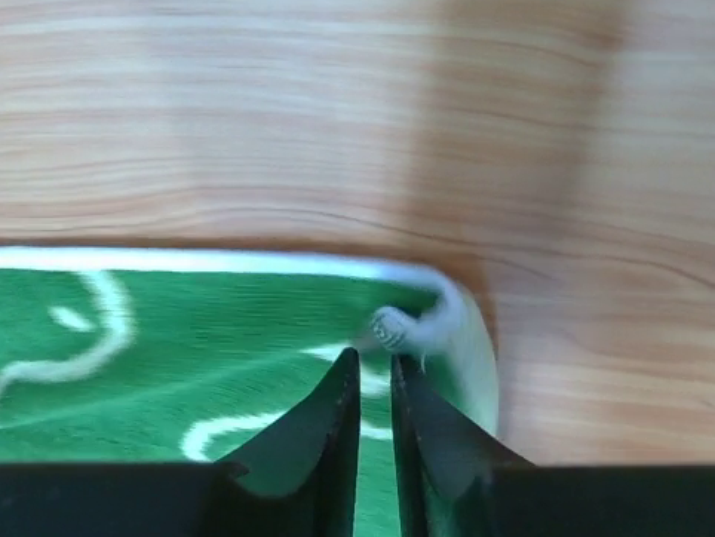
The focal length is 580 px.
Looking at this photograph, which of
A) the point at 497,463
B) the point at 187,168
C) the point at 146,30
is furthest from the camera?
the point at 187,168

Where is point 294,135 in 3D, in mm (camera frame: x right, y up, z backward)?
(-12, 26, -113)

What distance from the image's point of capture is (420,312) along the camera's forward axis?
133 millimetres

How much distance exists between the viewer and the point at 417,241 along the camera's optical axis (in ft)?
0.41

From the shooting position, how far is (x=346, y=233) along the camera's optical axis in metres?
0.13

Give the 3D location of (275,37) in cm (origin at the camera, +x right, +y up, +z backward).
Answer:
(-1.4, 4.0, -10.0)

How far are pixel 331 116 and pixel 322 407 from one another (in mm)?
53

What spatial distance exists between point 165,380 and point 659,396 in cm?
13.7

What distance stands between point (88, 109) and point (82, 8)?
0.84 inches

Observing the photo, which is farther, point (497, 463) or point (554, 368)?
point (554, 368)

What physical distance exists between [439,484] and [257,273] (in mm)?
85

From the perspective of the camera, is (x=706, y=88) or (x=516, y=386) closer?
(x=706, y=88)

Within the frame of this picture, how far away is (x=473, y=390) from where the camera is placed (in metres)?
0.14

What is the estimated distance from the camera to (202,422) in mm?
177

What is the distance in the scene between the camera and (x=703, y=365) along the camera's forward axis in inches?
5.34

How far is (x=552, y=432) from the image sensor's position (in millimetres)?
169

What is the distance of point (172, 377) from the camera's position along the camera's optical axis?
166 millimetres

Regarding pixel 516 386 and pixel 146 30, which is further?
pixel 516 386

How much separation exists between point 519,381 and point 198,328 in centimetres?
8.8

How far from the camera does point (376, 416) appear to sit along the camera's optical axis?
0.16 m

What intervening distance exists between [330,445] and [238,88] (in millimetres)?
67

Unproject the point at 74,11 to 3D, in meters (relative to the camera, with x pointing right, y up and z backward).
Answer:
(-0.050, 0.046, -0.104)

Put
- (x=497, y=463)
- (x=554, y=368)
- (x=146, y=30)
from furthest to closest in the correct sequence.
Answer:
(x=554, y=368) > (x=146, y=30) > (x=497, y=463)
